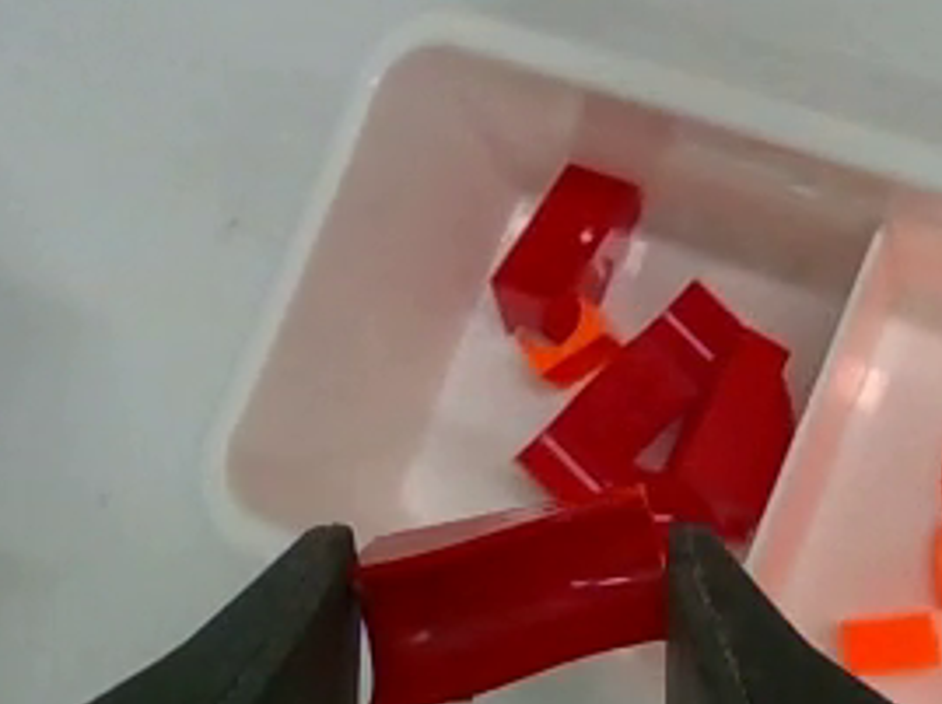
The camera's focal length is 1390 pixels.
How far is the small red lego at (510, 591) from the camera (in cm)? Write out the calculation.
Actual span ≈ 1.7 cm
Edge pixels: (495, 515), (527, 676)
Apparent span = √((527 - 495)² + (676 - 515)²) = 164 px
Distance = focal length × actual span / apparent span = 1390 × 1.7 / 164 = 14.4 cm
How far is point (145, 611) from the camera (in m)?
0.30
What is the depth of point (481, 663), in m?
0.14
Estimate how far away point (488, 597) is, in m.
0.14
